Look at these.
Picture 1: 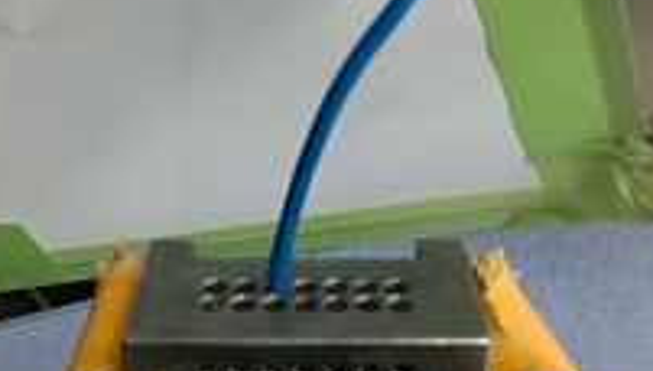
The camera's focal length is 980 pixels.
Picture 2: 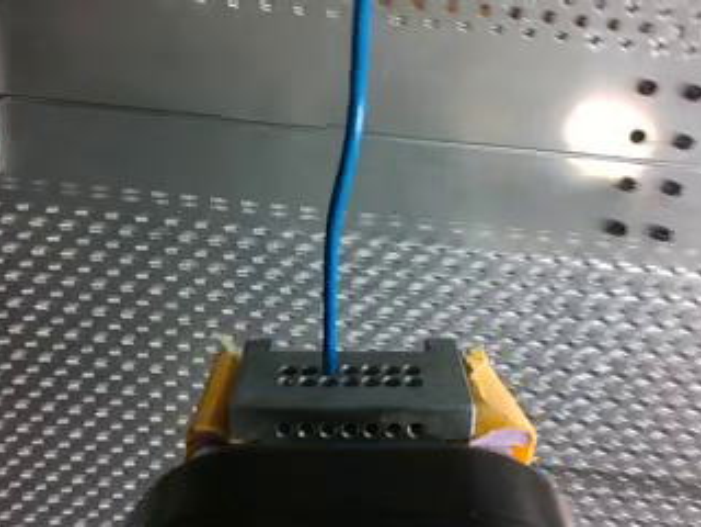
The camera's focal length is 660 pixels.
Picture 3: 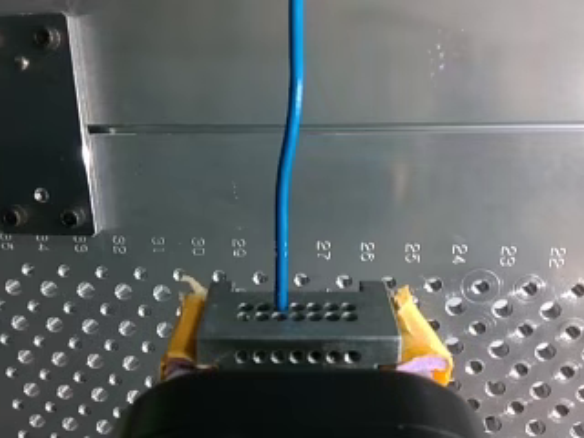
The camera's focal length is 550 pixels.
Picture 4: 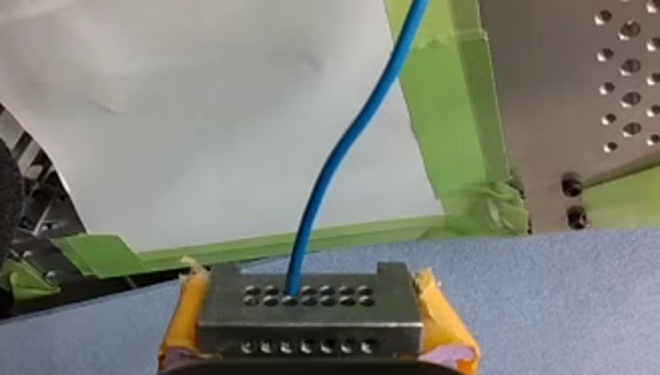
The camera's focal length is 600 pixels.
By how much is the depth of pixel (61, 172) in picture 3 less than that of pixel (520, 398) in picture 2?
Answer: 22.3 centimeters.
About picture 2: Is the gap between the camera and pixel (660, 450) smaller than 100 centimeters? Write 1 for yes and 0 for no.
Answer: 1
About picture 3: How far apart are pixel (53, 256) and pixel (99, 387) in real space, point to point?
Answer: About 7.5 centimeters.
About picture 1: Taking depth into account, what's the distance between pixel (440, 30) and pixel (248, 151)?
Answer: About 10.3 centimeters.
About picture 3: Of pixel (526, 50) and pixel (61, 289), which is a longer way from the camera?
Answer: Pixel (61, 289).
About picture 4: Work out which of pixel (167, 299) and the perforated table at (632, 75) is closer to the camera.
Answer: The perforated table at (632, 75).
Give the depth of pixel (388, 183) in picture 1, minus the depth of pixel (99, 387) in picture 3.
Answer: 11.0 centimeters.
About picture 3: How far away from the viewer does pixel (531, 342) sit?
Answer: About 24.8 centimeters.
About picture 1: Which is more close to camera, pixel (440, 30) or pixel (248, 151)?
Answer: Pixel (440, 30).
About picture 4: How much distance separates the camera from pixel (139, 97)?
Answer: About 34.7 centimeters.
